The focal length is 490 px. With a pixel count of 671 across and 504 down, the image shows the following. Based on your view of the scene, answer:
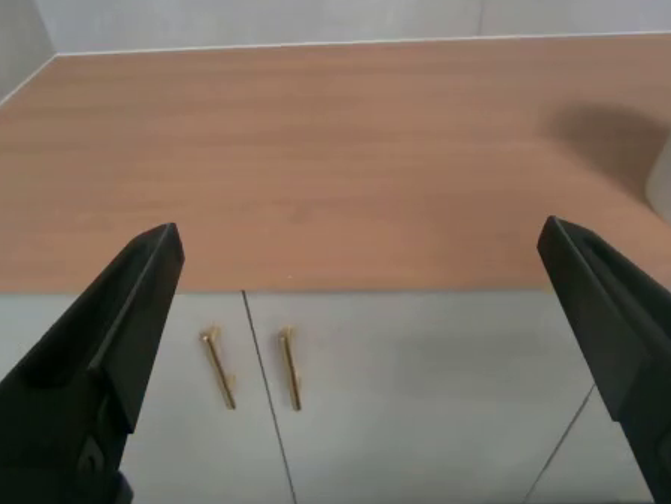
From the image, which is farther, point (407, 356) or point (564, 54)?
point (564, 54)

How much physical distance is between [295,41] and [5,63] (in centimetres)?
48.8

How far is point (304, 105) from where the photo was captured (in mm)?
719

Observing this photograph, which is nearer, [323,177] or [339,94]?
[323,177]

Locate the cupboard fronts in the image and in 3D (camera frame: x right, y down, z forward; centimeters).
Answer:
(419, 388), at (10.4, 17.1, 61.0)

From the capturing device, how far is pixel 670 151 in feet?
1.59

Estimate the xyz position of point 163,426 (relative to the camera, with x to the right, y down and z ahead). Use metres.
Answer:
(-0.252, 0.256, 0.701)

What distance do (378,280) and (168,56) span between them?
0.68 m

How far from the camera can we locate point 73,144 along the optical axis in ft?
2.14

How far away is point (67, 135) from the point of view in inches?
26.44

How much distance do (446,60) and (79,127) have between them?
1.944 ft

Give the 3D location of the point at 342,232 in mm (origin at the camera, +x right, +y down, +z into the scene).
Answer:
(7, -20, 497)

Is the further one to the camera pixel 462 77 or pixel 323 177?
pixel 462 77

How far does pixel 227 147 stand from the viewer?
2.079 feet

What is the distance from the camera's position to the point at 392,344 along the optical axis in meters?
0.54

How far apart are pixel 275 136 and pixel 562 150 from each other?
0.36 metres

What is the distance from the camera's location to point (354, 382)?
601 mm

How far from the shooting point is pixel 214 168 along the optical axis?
0.59 m
